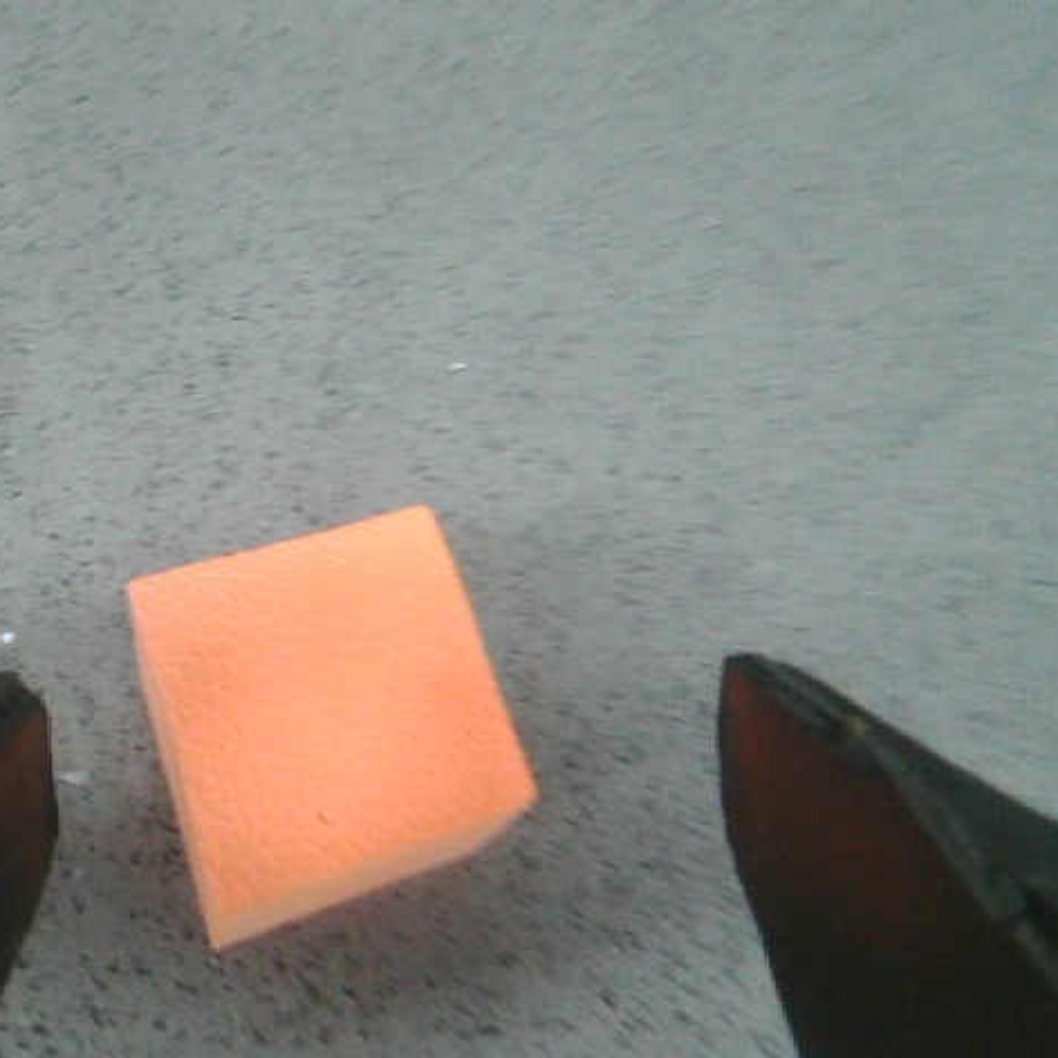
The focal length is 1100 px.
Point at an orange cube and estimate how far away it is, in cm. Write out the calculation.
Location: (344, 756)
Edge pixels: (287, 540), (378, 883)
Apparent size = √((378 - 287)² + (883 - 540)²) = 355 px
Actual size ≈ 6.2 cm
Distance from the camera = focal length · actual size / apparent size = 1100 · 6.2 / 355 = 19.2 cm
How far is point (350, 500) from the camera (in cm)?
27.9
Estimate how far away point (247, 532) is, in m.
0.27
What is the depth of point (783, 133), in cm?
36.6
